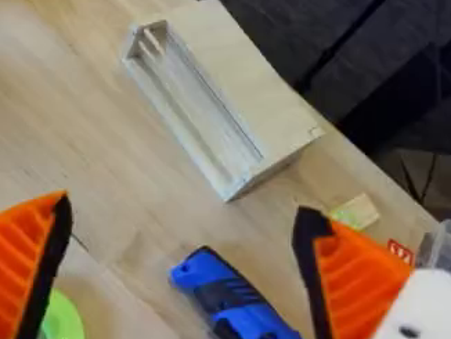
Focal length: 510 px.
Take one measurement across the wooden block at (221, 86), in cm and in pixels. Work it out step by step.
Physical size ≈ 11.8 cm
Endpoints: (169, 126), (261, 56)
Size in the image = √((261 − 169)² + (126 − 56)²) = 116 px
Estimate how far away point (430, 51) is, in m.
1.344
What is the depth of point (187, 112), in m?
0.498
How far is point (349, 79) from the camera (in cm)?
206.7
